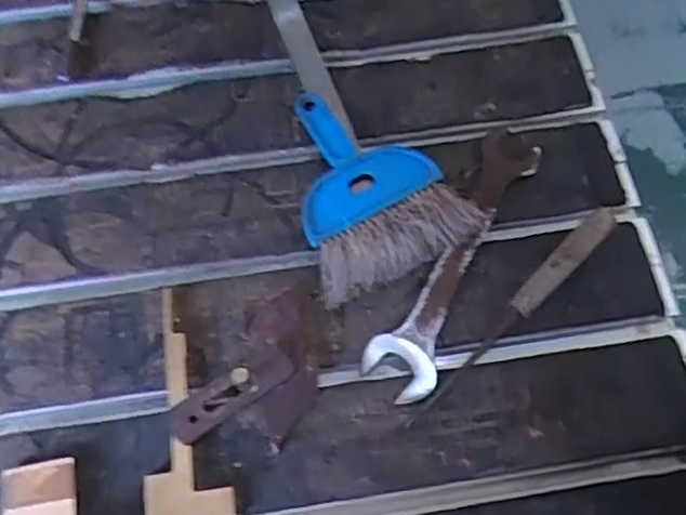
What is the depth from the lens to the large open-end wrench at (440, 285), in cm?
54.8
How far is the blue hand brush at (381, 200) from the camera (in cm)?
57.7
